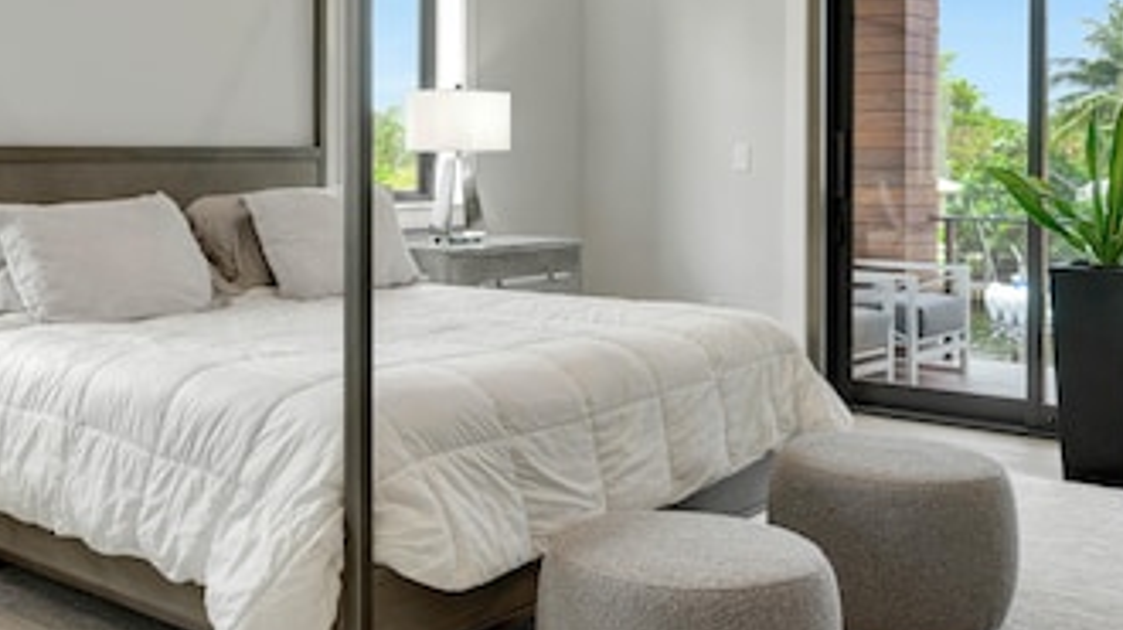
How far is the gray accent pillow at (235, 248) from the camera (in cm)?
418.4
